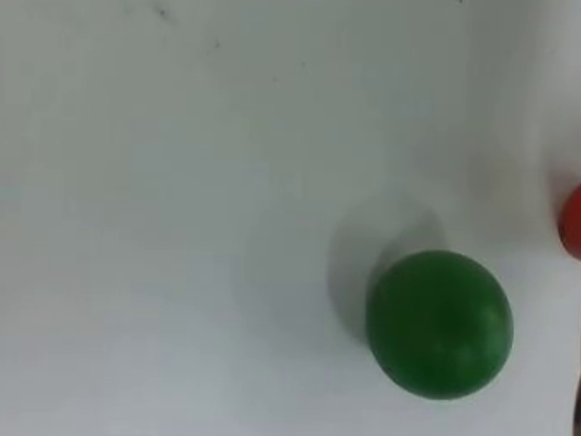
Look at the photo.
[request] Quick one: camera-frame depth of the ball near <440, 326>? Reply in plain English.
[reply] Around 12.0 in.
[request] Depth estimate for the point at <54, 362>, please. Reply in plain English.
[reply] Maybe 11.4 in.
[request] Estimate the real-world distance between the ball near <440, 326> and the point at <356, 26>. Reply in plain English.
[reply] 3.6 in or so.
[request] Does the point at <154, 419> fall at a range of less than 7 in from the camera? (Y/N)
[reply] N
